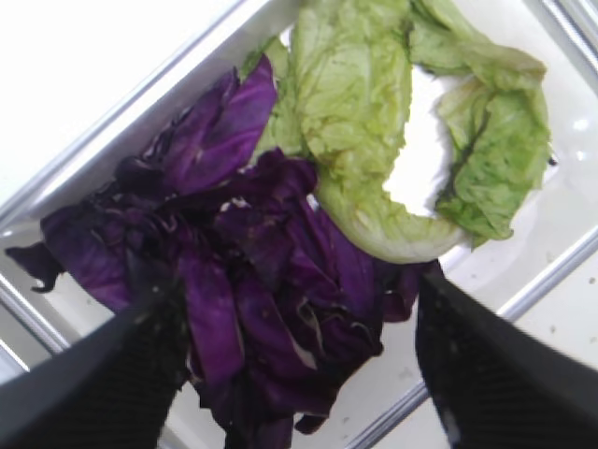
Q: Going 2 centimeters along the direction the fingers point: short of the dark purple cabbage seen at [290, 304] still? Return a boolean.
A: true
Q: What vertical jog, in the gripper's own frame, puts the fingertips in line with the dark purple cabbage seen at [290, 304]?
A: down by 3.4 centimeters
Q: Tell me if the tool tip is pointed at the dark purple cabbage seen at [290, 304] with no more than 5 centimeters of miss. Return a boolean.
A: true
